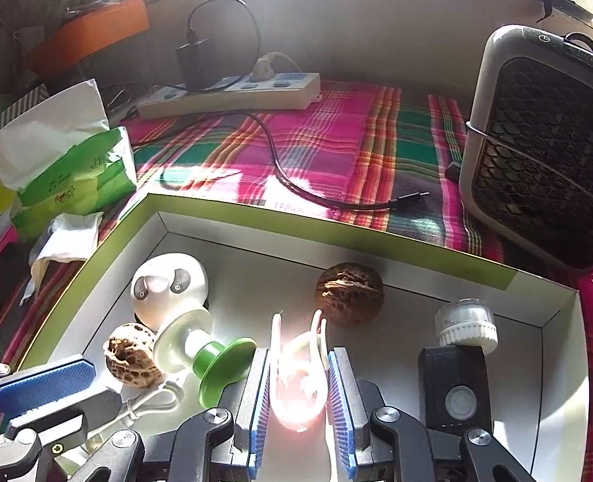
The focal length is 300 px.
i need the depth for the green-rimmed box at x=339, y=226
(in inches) 5.2
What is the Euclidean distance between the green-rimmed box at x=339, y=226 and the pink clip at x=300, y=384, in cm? 6.8
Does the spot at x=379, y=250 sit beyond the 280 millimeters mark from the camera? No.
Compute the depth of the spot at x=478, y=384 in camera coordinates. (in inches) 3.4
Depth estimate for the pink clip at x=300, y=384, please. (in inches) 4.0
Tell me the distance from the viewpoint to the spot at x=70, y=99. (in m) 0.198
